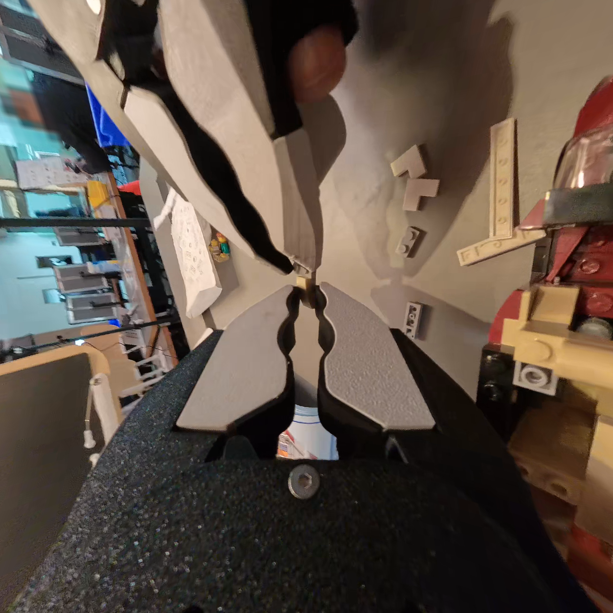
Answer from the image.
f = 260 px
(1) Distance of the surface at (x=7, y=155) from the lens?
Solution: The distance from the camera to the surface at (x=7, y=155) is 455.2 cm.
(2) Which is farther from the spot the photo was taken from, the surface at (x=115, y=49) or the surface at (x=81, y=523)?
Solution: Ranking the surface at (x=115, y=49) and the surface at (x=81, y=523) by depth, the farther comes out as the surface at (x=115, y=49).
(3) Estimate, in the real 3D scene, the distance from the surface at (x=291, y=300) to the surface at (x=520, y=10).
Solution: The distance separating the surface at (x=291, y=300) and the surface at (x=520, y=10) is roughly 14.4 cm.
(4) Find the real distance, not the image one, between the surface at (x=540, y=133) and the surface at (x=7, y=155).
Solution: The direct distance between the surface at (x=540, y=133) and the surface at (x=7, y=155) works out to 745.6 cm.
